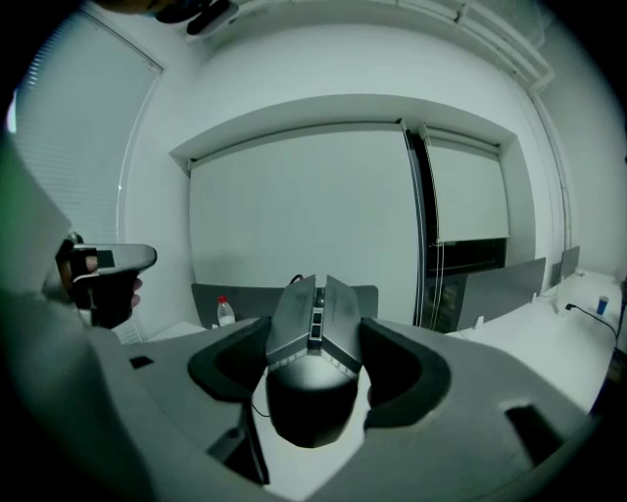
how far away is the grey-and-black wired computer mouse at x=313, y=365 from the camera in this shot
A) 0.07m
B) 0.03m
A) 0.07m

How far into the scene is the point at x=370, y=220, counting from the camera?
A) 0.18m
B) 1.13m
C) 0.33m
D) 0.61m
D) 0.61m

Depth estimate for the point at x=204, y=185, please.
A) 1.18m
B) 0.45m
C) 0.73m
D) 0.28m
C) 0.73m

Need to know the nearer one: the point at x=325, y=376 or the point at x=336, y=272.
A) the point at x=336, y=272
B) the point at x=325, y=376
B) the point at x=325, y=376

